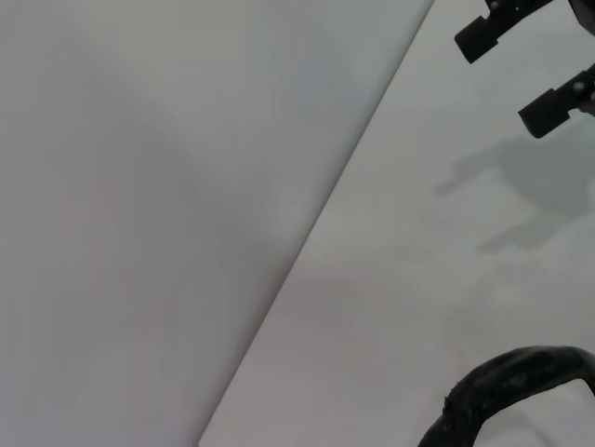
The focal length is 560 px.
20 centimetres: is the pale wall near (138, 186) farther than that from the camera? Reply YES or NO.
YES
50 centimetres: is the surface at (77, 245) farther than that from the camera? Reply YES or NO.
NO
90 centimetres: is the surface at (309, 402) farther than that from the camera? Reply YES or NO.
NO
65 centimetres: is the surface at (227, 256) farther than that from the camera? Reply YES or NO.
NO
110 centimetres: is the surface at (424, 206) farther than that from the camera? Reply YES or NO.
NO
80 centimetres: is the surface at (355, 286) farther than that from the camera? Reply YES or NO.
NO
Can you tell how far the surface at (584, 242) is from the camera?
around 37.2 centimetres
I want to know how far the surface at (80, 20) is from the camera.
around 32.3 centimetres
